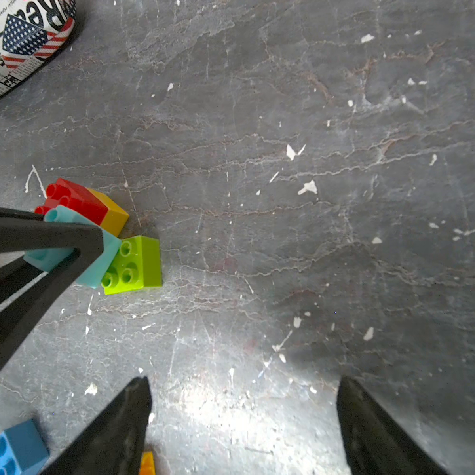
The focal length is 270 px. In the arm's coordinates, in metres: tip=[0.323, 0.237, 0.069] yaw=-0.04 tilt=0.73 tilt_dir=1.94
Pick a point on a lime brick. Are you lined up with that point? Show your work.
Lime brick: pixel (135, 260)
Where the gripper would land if it went straight down: (282, 355)
Offset right in the picture ≈ -0.087 m
Offset up in the picture ≈ 0.051 m
Picture right, in the arm's axes = (cos(yaw), sin(yaw)) = (cos(-0.04), sin(-0.04)) = (0.999, -0.040)
Picture up, in the arm's axes = (-sin(yaw), cos(yaw)) = (0.040, 0.999)
Move = offset right × picture right + offset up × picture up = -0.087 × (0.999, -0.040) + 0.051 × (0.040, 0.999) = (-0.085, 0.054) m
Target = tip + move = (0.323, 0.237) + (-0.085, 0.054) = (0.238, 0.291) m
Length of the move = √((-0.085)² + 0.054²) = 0.101 m
Lined up (within 0.02 m)? 0.101 ≥ 0.02, so no
